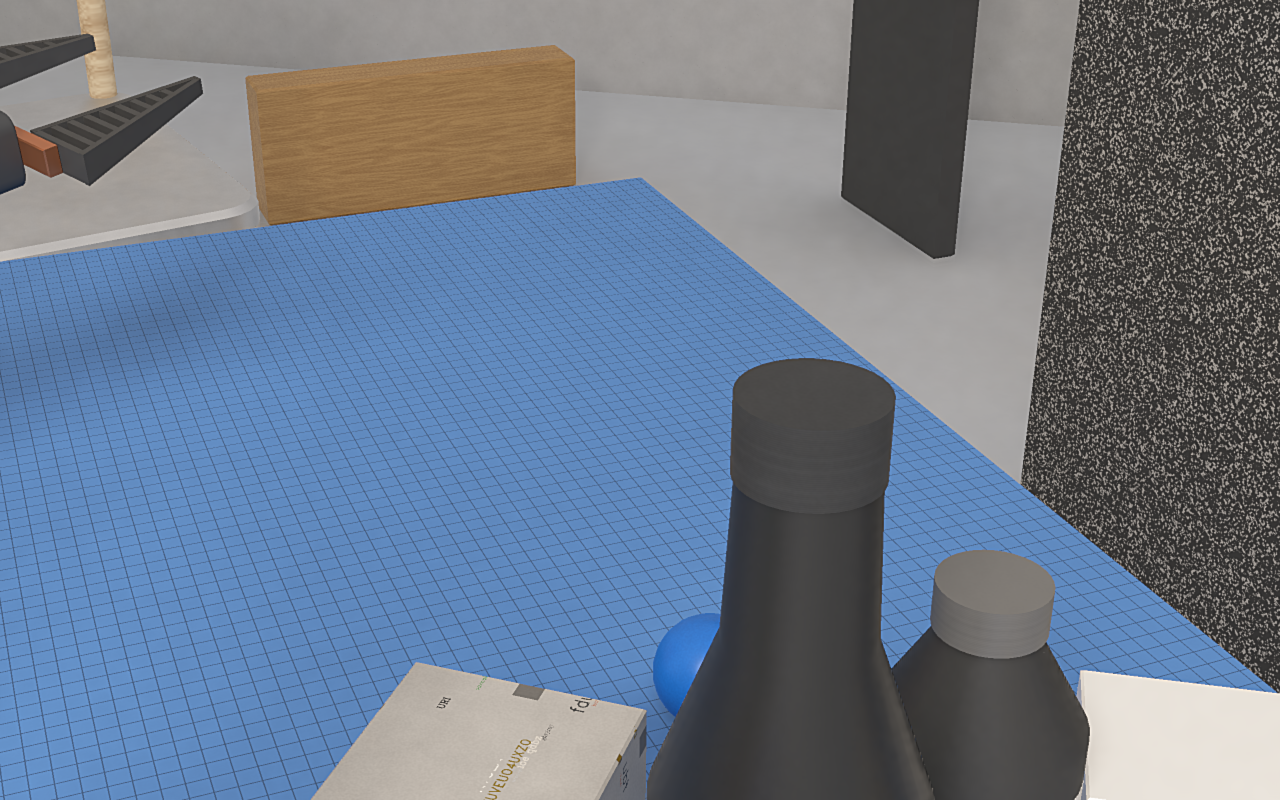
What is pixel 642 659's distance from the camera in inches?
25.13

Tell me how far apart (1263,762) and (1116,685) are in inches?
1.88

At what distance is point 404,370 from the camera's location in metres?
0.86

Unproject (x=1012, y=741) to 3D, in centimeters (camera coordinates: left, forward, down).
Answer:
(-9.2, 42.8, 8.5)

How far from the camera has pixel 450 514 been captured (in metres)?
0.73

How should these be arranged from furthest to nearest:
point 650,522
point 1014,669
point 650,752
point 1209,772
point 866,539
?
point 650,522, point 650,752, point 1209,772, point 1014,669, point 866,539

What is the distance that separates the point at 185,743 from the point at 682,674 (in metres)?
0.17

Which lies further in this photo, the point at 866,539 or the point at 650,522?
the point at 650,522

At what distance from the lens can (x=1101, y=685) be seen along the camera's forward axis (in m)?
0.51

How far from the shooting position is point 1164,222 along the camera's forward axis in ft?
3.80

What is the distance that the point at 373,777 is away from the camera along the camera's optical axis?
1.544 ft

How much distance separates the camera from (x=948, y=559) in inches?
17.44

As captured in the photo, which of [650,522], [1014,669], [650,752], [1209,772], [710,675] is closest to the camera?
[710,675]

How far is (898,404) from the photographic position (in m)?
0.83

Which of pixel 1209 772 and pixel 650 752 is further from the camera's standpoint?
pixel 650 752

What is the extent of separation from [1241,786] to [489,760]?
205 millimetres

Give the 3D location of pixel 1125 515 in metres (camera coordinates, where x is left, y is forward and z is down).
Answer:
(-0.353, 1.254, 0.084)

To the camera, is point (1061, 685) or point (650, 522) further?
point (650, 522)

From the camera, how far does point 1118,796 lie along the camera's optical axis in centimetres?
46.5

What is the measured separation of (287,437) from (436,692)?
1.023ft

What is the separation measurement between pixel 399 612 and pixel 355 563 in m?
0.04

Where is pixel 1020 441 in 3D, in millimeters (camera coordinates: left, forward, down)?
(-467, 2118, 51)
